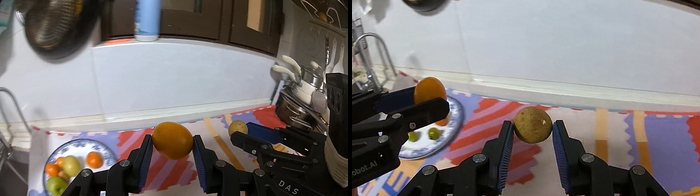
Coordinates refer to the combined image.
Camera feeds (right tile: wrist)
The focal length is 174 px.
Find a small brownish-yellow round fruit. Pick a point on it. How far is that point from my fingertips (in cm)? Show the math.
Where the fingertips would meet: at (534, 126), depth ~ 12.9 cm
Small brownish-yellow round fruit: at (532, 124), depth ~ 11.6 cm
Ahead = object depth - fingertip depth = 11.6 - 12.9 = -1.3 cm
Right of the fingertips ~ -0.1 cm
Down from the fingertips ~ -0.5 cm
Straight-line distance = sqrt(ahead**2 + right**2 + down**2) = sqrt((-1.3)**2 + (-0.1)**2 + (-0.5)**2) = 1.4 cm
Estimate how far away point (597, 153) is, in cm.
27.5
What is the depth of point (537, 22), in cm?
30.9
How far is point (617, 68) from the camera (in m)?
0.312
